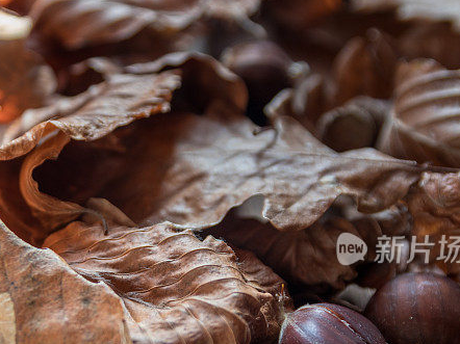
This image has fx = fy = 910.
camera range to the dried brown leaf at x=224, y=173: 10 in
